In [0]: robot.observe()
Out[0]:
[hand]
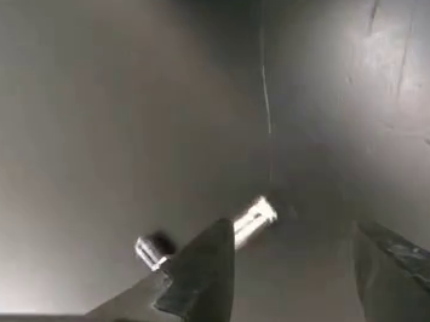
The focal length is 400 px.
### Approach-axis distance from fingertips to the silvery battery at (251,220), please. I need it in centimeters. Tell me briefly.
Something like 4.6 centimetres.

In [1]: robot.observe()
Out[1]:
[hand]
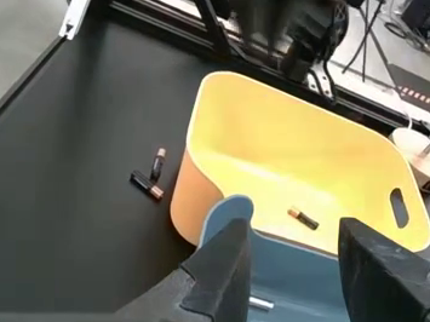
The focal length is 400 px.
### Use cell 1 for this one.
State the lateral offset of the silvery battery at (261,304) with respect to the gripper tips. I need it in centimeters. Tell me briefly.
Close to 0.3 centimetres to the left.

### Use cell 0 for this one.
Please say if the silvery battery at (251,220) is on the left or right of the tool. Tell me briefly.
Left for the silvery battery at (251,220).

